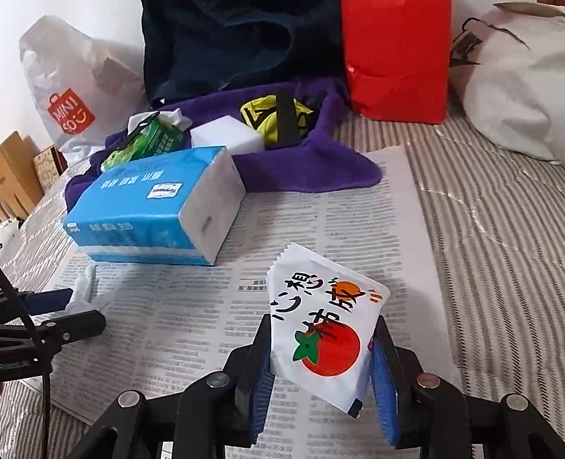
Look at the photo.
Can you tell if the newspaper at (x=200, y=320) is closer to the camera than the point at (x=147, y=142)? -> yes
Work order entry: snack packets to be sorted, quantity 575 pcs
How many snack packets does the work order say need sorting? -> The work order lists 575 pcs to be sorted.
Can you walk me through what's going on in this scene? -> A black gripper is at a small white packet with a red fruit picture and dark characters, above a printed sheet laid on striped fabric. Behind it are a blue and white box and a purple cloth with several small items on it. Bags and a bright red item stand at the back, and part of another black mechanism shows at the left edge.
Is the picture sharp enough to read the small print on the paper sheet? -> No, the small print on the sheet is too soft to read, though the scene is evenly and brightly lit.
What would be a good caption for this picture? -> A robotic gripper reaches a small fruit-printed packet over a sheet of printed text.
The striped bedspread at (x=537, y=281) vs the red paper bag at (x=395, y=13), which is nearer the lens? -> striped bedspread
